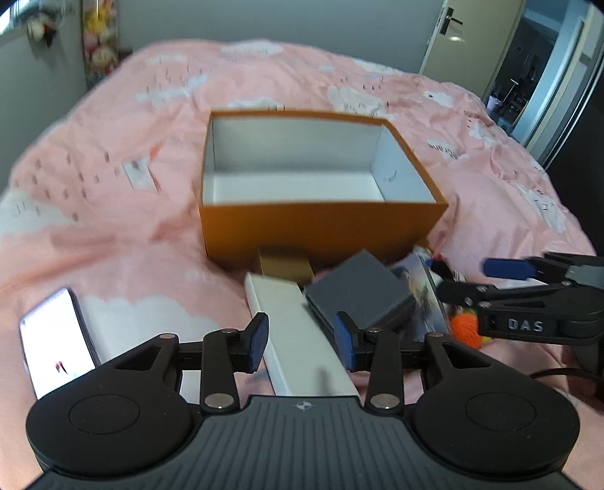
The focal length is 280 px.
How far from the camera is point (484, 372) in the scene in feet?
0.204

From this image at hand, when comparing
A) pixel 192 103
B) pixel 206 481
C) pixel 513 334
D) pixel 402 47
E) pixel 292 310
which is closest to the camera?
pixel 206 481

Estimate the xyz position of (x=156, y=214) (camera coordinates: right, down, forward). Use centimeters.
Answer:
(-20.7, -5.3, 35.9)

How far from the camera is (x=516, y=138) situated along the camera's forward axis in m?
2.547

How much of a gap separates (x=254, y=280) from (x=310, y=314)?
6.6 centimetres

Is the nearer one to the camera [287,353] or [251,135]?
[287,353]

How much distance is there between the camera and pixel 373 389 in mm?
65

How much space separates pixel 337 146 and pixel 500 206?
0.296m

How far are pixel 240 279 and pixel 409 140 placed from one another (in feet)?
1.575

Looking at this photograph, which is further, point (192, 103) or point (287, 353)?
point (192, 103)

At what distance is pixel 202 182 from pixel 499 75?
2.940 m

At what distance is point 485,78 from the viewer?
1786mm

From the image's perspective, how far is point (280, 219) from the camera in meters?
0.295

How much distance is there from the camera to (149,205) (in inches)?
14.45

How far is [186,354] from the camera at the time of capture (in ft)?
0.289

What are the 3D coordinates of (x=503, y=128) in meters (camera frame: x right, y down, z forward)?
(2.770, -1.701, 2.858)

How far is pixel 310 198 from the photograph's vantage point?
0.456 metres
